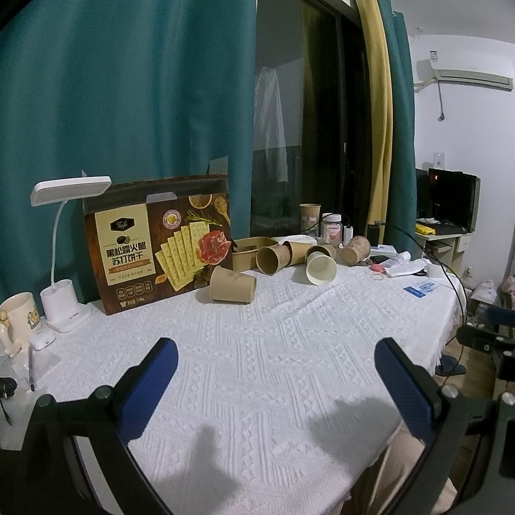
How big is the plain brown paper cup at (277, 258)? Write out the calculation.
Real span ≈ 9.1 cm
Edge pixels: (257, 263), (290, 256)
Apparent span = √((290 − 257)² + (263 − 256)²) = 34 px
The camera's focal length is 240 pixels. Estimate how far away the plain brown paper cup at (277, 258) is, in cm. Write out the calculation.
Depth = focal length × real span / apparent span = 240 × 9.1 / 34 = 64.2 cm
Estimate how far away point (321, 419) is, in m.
0.240
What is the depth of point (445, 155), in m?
1.602
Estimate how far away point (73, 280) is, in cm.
44.8
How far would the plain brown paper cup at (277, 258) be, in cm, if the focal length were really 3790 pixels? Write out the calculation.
Depth = focal length × real span / apparent span = 3790 × 9.1 / 34 = 1014.4 cm
